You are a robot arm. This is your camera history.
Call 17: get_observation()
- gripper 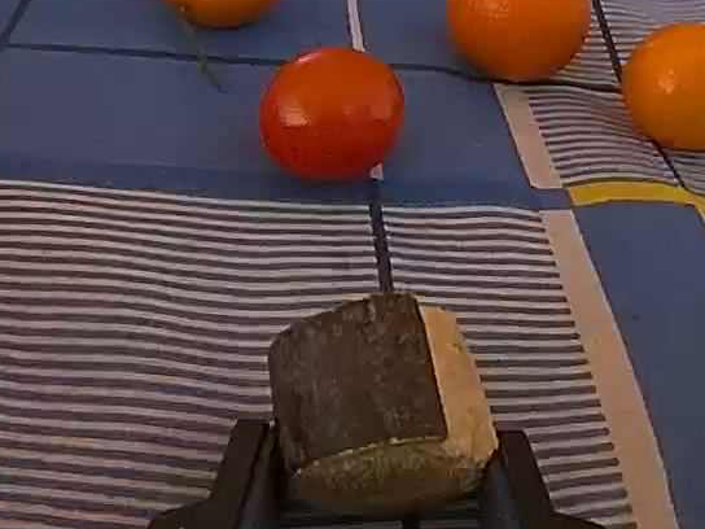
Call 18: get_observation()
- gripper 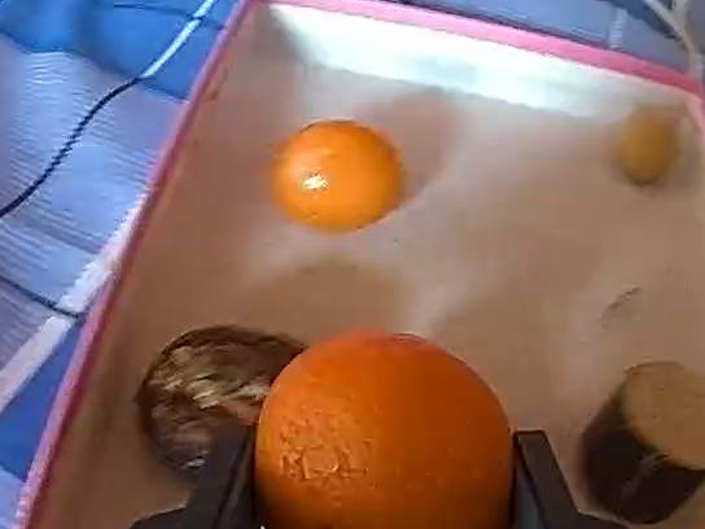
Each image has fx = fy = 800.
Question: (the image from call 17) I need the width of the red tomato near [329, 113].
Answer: 30 millimeters

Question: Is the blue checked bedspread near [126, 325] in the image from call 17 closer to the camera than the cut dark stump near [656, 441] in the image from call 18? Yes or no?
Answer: Yes

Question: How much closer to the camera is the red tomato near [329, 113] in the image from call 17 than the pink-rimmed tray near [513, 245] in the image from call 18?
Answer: 99 millimeters

